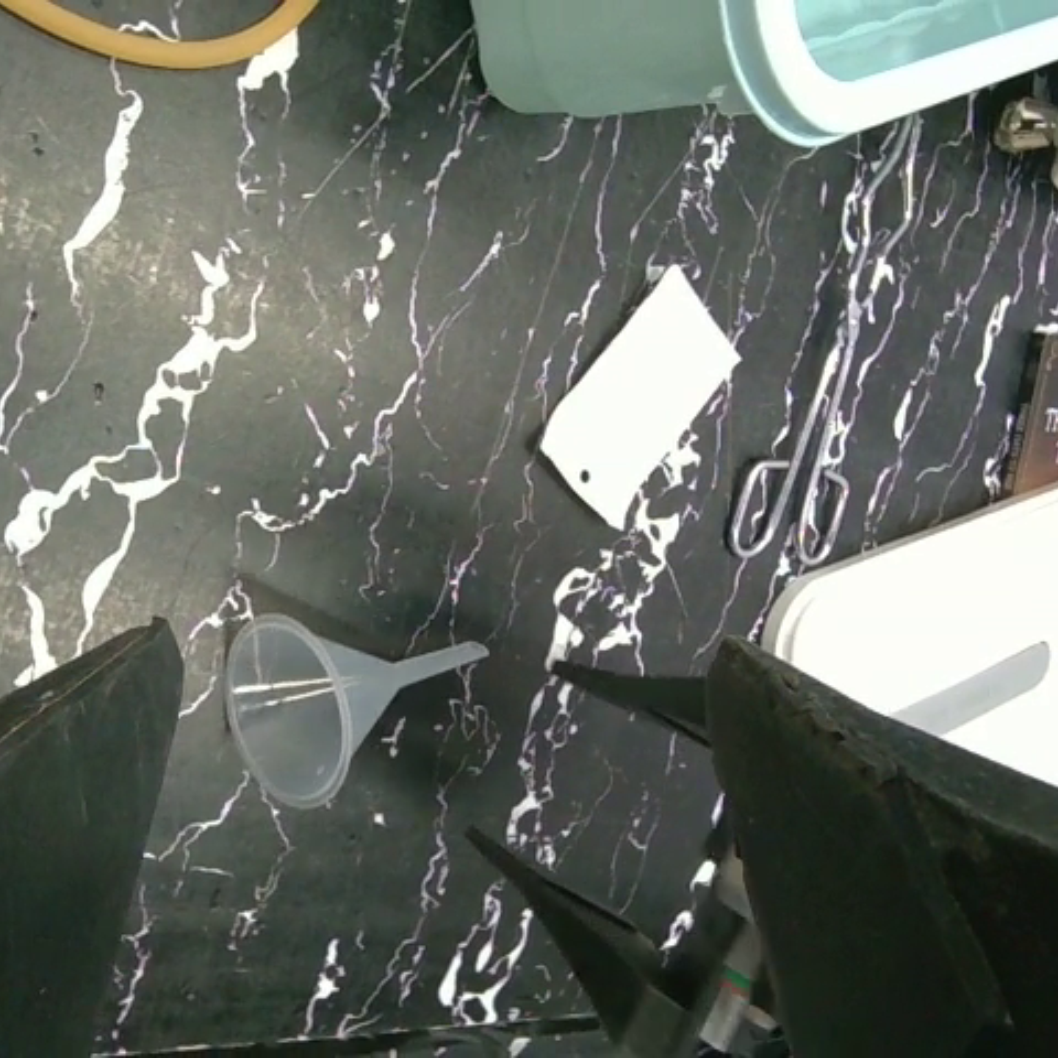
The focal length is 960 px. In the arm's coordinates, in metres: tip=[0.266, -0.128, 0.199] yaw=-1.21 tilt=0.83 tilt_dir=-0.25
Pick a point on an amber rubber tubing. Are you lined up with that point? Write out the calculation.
Amber rubber tubing: pixel (159, 54)
Going straight down, the gripper lands at: (130, 481)
Gap right in the picture ≈ 0.014 m
Gap up in the picture ≈ 0.126 m
Picture right, in the arm's axes = (cos(yaw), sin(yaw)) = (cos(-1.21), sin(-1.21)) = (0.353, -0.936)
Picture up, in the arm's axes = (-sin(yaw), cos(yaw)) = (0.936, 0.353)
Move = gap right * picture right + gap up * picture up = 0.014 * (0.353, -0.936) + 0.126 * (0.936, 0.353) = (0.123, 0.031) m
Goal = tip + move = (0.266, -0.128) + (0.123, 0.031) = (0.389, -0.097) m
Length of the move = sqrt(0.123^2 + 0.031^2) = 0.127 m
Lined up (within 0.02 m)? 0.127 >= 0.02, so no
